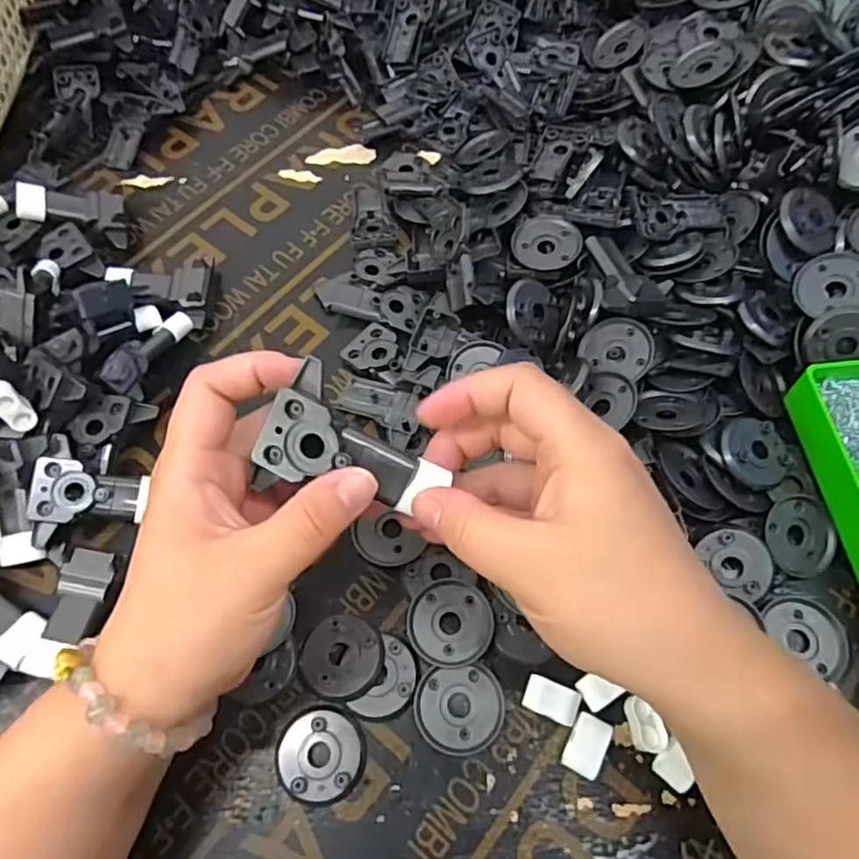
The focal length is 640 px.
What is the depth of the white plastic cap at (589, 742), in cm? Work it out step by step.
Edges: (598, 718), (576, 773)
True size ~ 2.9 cm
Size in the image = sqrt((598 - 576)**2 + (773 - 718)**2) = 59 px
Distance = focal length * true size / size in the image = 640 * 2.9 / 59 = 31.5 cm
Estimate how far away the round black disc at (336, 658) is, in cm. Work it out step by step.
Edges: (341, 614), (341, 702)
True size ~ 4.4 cm
Size in the image = 702 - 614 = 88 px
Distance = focal length * true size / size in the image = 640 * 4.4 / 88 = 32.0 cm
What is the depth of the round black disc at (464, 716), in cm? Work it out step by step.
Edges: (413, 710), (505, 710)
True size ~ 4.6 cm
Size in the image = 505 - 413 = 92 px
Distance = focal length * true size / size in the image = 640 * 4.6 / 92 = 32.0 cm
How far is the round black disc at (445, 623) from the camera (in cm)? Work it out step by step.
Edges: (406, 623), (495, 623)
True size ~ 4.6 cm
Size in the image = 495 - 406 = 89 px
Distance = focal length * true size / size in the image = 640 * 4.6 / 89 = 33.1 cm
